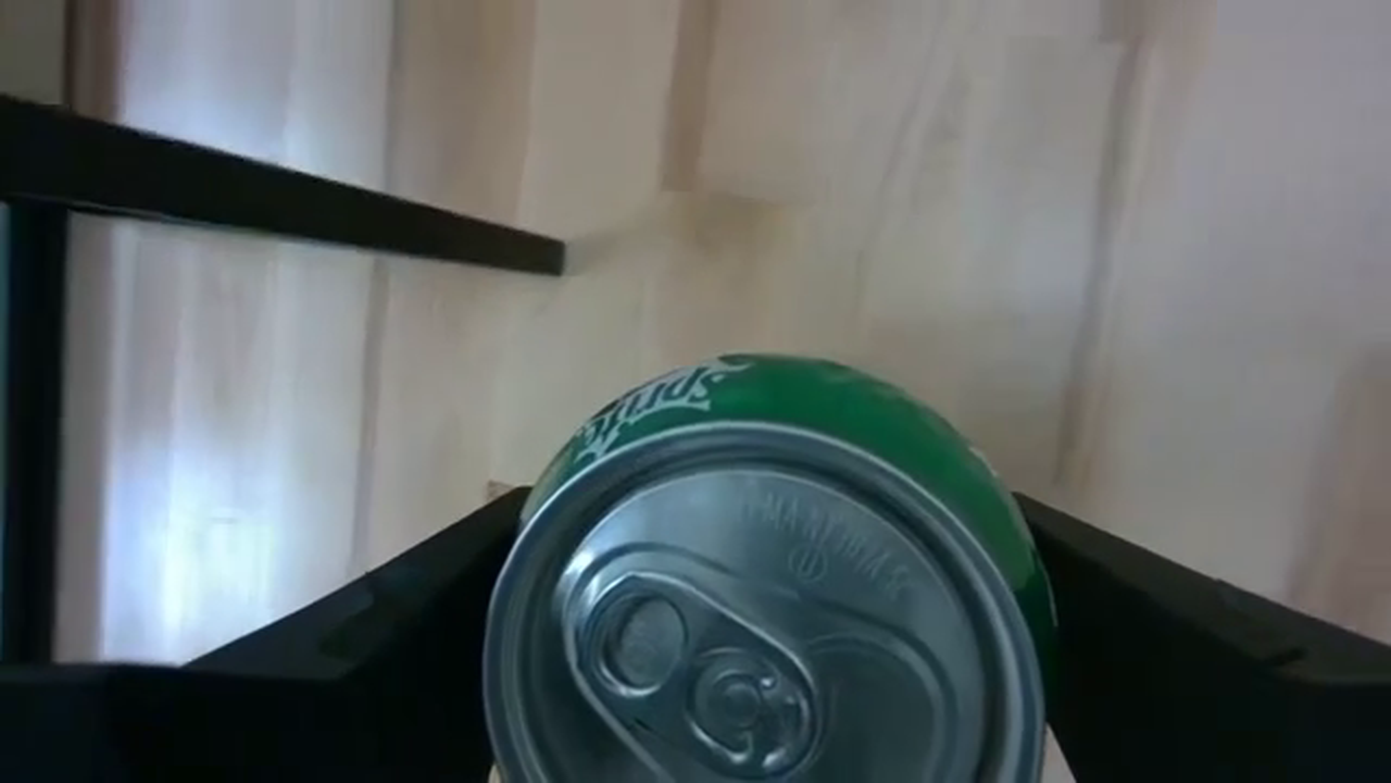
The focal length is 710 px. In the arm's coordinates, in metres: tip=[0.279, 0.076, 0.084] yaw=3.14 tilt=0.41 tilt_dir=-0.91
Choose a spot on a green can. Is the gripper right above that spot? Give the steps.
Green can: at (772, 588)
Spot straight below the gripper: (766, 520)
Offset right in the picture ≈ 0.007 m
Offset up in the picture ≈ 0.000 m
Picture right, in the arm's axes = (cos(yaw), sin(yaw)) = (cos(3.14), sin(3.14)) = (-1.000, 0.002)
Picture up, in the arm's axes = (-sin(yaw), cos(yaw)) = (-0.002, -1.000)
Move = offset right × picture right + offset up × picture up = 0.007 × (-1.000, 0.002) + 0.000 × (-0.002, -1.000) = (-0.007, 0.000) m
Target = tip + move = (0.279, 0.076) + (-0.007, 0.000) = (0.272, 0.076) m
Distance to move = √((-0.007)² + 0.000²) = 0.007 m
Lined up (within 0.02 m)? 0.007 < 0.02, so yes
